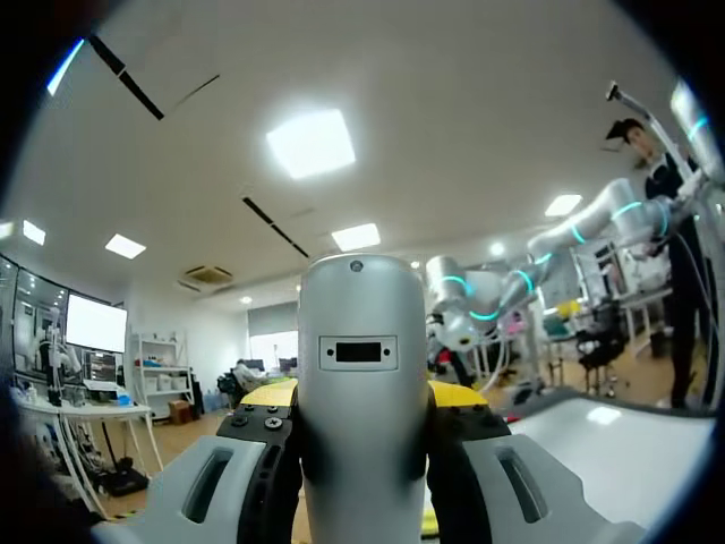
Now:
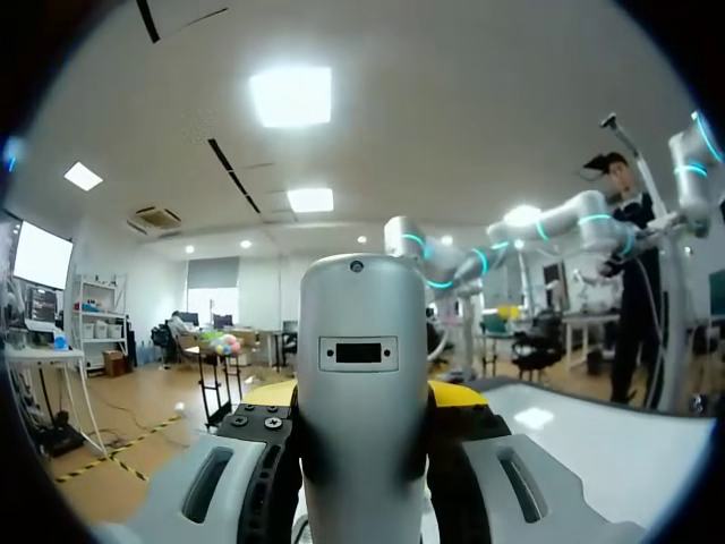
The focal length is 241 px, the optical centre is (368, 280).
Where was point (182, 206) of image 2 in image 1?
[231, 262]
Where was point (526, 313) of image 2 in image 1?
[586, 305]
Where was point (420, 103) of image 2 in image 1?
[435, 121]
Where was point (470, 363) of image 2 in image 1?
[537, 371]
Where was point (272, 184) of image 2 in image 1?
[315, 228]
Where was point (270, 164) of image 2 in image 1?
[308, 211]
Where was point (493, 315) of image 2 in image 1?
[553, 316]
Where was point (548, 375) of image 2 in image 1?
[615, 368]
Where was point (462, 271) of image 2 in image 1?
[507, 297]
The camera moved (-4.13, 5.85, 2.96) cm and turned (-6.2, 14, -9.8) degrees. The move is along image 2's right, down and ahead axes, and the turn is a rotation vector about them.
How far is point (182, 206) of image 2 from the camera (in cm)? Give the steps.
Match in image 1: (231, 262)
Lens distortion: too large to triangulate
Depth by eye ≈ 266.2 cm
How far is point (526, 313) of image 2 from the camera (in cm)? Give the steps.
Match in image 1: (586, 305)
Lens distortion: too large to triangulate
Depth by eye ≈ 452.8 cm
